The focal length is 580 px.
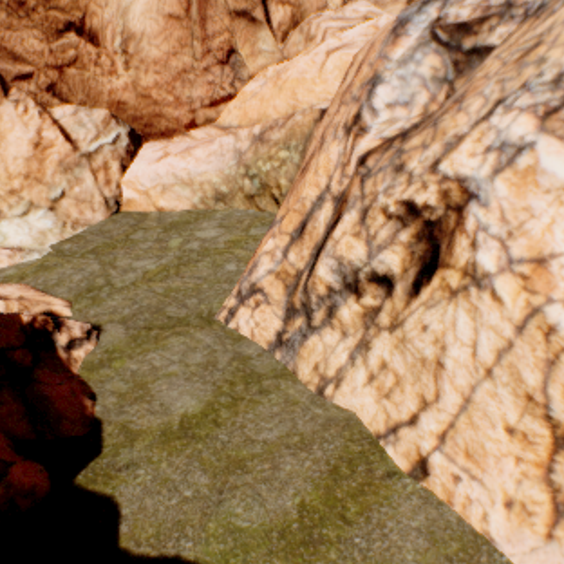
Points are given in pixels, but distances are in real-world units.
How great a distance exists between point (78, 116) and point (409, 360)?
57.6ft

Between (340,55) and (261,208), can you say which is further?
(340,55)

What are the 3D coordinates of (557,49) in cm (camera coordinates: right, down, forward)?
(366, -309, 851)

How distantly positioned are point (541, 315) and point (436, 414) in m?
2.30

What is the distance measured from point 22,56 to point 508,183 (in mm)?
18657

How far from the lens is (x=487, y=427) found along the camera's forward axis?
842 cm

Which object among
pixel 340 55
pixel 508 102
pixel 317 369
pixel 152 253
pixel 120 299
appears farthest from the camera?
pixel 340 55

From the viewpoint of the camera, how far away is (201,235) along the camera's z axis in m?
18.9

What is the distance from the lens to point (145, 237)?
19.0 meters

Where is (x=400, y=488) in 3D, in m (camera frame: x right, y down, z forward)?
(1.78, 3.23, 8.93)

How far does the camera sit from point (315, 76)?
74.2 feet

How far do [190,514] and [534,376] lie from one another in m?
5.17

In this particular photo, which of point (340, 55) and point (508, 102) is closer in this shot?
point (508, 102)

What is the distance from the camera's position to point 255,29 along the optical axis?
1011 inches

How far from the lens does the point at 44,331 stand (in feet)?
39.9

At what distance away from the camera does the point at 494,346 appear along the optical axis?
818 centimetres

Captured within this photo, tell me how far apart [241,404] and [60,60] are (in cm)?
1622

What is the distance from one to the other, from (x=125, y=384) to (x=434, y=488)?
20.3ft

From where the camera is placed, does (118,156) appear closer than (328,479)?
No

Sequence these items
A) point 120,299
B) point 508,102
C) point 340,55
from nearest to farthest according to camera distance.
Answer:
point 508,102 < point 120,299 < point 340,55

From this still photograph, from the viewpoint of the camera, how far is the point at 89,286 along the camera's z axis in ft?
51.5

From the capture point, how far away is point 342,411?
10.7 m

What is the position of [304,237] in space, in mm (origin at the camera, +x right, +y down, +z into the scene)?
(400, -858, 12188)
